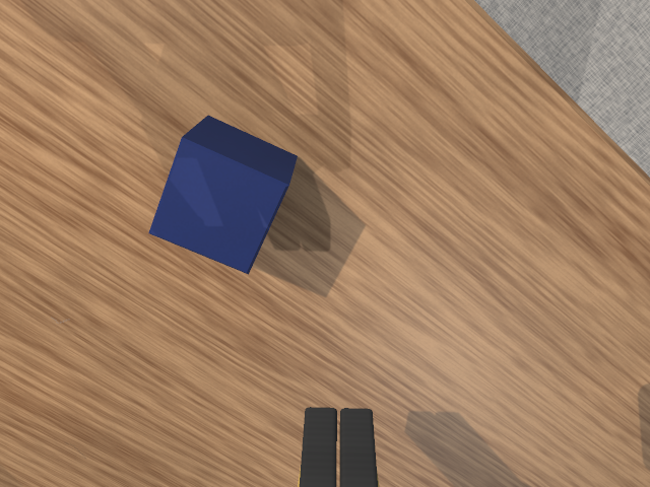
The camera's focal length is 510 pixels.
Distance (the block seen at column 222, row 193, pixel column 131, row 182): 4.9 cm
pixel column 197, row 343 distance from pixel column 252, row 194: 8.4 cm
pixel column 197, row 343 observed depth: 19.5 cm
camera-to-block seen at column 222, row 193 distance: 13.6 cm
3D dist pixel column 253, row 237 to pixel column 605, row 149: 11.3 cm
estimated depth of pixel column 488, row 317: 18.6 cm
